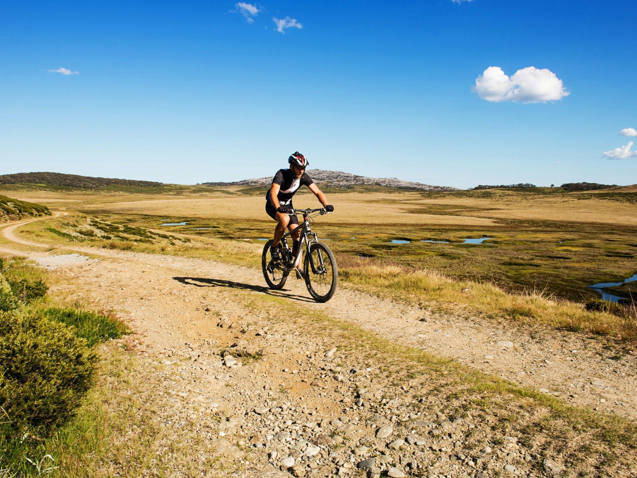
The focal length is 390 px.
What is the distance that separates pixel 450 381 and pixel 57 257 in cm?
1748

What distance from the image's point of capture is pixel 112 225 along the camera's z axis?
147 feet

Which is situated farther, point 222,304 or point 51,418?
point 222,304

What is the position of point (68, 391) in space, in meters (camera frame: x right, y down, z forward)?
(-2.51, 1.53, 3.92)

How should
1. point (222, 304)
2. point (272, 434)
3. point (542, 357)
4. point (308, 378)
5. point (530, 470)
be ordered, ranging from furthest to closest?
point (222, 304) → point (542, 357) → point (308, 378) → point (272, 434) → point (530, 470)

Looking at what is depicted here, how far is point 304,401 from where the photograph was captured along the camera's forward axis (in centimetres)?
499

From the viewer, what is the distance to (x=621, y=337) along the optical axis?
24.3ft

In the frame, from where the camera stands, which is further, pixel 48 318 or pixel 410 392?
pixel 48 318

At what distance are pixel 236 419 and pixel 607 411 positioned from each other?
4545mm

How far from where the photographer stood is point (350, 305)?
392 inches

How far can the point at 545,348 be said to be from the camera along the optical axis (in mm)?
7054

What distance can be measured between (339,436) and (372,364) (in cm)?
185

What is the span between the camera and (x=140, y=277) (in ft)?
40.2

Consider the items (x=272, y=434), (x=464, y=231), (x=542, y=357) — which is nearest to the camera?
(x=272, y=434)

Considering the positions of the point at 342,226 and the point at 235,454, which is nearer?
the point at 235,454

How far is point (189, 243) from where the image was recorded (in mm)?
32365

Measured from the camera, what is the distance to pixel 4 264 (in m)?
13.3

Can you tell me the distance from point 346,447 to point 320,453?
0.29 m

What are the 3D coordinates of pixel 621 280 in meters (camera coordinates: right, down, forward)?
(19.76, 2.68, 24.79)

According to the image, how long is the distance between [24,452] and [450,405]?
4323 millimetres

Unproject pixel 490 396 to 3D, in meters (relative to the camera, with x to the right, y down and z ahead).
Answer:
(2.15, 1.97, 4.77)

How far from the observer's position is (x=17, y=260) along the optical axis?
15.5 meters

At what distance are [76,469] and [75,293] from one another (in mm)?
7873
